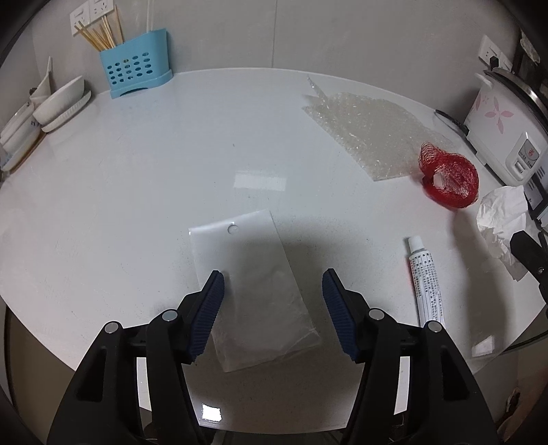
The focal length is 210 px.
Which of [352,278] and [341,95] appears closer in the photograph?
[352,278]

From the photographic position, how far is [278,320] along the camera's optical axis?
0.116 meters

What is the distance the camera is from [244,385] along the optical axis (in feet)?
0.306

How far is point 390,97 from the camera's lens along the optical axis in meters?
0.348

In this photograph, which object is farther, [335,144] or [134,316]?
[335,144]

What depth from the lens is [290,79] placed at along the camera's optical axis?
33.1 cm

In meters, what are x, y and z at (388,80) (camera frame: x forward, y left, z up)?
(0.349, -0.271, 0.337)

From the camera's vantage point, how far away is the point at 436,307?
107 mm

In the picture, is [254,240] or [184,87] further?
[184,87]

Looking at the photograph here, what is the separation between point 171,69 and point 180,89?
5.64 inches

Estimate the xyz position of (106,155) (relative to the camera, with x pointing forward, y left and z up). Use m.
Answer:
(0.197, 0.213, 0.090)

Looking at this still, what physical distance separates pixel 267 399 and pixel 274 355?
29mm

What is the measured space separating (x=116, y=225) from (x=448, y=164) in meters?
0.318

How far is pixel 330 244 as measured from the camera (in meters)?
0.145

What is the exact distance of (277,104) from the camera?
259 mm

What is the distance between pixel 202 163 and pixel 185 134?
0.209ft

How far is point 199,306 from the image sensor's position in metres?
0.081
